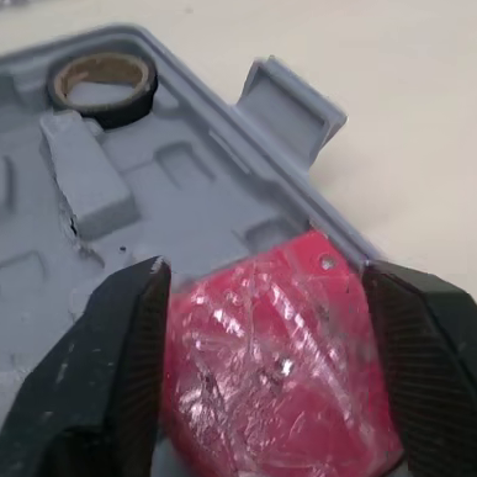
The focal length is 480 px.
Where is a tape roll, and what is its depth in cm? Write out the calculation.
Position in the image: (102, 67)
Opposite edges: (48, 90), (155, 90)
Apparent span = 155 − 48 = 107 px
Physical span ≈ 4.1 cm
Distance = focal length × physical span ÷ apparent span = 480 × 4.1 ÷ 107 = 18.4 cm
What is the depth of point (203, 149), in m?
0.167
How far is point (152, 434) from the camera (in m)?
0.094
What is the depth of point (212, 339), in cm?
10.9
